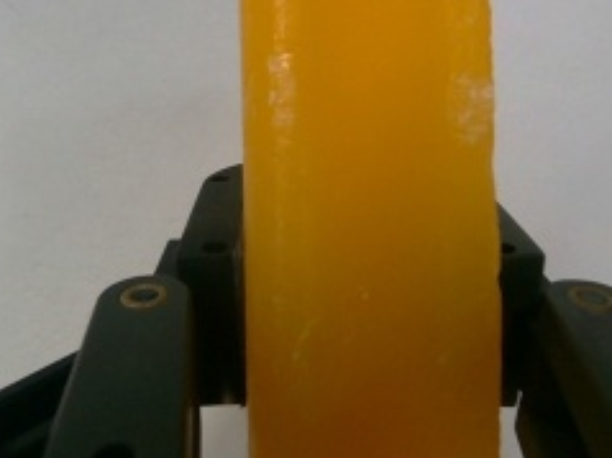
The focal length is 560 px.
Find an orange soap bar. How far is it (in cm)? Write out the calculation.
Position in the image: (370, 195)
Edge pixels: (244, 226), (495, 223)
Apparent size = √((495 − 244)² + (226 − 223)²) = 251 px
Real size ≈ 3.4 cm
Depth = focal length × real size ÷ apparent size = 560 × 3.4 ÷ 251 = 7.6 cm
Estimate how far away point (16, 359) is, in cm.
15.4
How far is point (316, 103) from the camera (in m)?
0.07
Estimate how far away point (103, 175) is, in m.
0.16
